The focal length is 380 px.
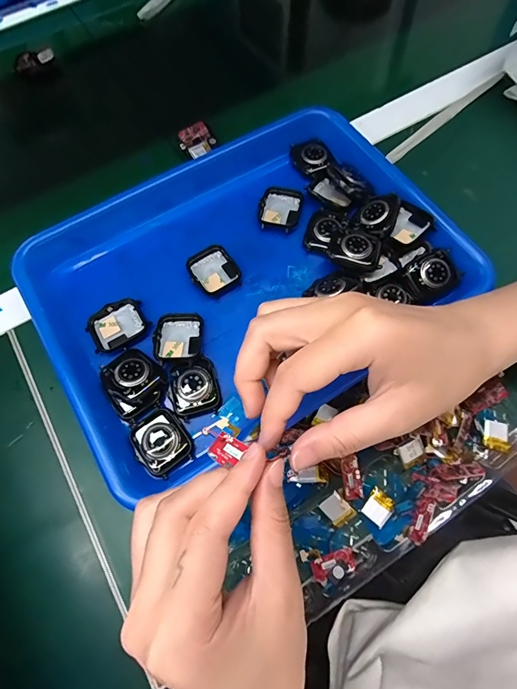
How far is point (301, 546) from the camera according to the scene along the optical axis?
0.268 meters

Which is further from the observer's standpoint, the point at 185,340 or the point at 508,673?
the point at 185,340

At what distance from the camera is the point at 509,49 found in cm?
38.1

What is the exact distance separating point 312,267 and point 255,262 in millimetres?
50

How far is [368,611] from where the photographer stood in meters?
0.340

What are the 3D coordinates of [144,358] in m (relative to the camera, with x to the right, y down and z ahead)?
(-0.089, 0.011, 0.298)

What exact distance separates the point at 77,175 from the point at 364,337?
1.522 meters

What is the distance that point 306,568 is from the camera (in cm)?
26.2

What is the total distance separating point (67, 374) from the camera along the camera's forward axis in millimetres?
281

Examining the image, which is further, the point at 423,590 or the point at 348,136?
the point at 348,136

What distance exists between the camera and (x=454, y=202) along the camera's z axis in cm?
37.9

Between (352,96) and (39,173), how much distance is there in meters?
1.151

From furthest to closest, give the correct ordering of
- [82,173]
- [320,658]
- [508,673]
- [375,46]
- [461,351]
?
[82,173]
[375,46]
[320,658]
[508,673]
[461,351]

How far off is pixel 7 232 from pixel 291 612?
236.5 centimetres

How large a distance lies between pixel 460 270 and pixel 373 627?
309 millimetres

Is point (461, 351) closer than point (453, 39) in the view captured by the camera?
Yes

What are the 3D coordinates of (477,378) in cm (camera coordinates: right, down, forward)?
(10.6, 1.6, 18.6)

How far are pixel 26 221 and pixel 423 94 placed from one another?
2142mm

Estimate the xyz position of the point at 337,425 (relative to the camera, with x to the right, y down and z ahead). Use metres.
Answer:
(0.038, 0.039, 0.184)

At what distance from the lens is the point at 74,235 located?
0.335 metres

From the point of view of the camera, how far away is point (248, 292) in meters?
0.327

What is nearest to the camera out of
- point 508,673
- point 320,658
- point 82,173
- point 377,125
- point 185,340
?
point 508,673

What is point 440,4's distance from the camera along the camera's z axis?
887 millimetres
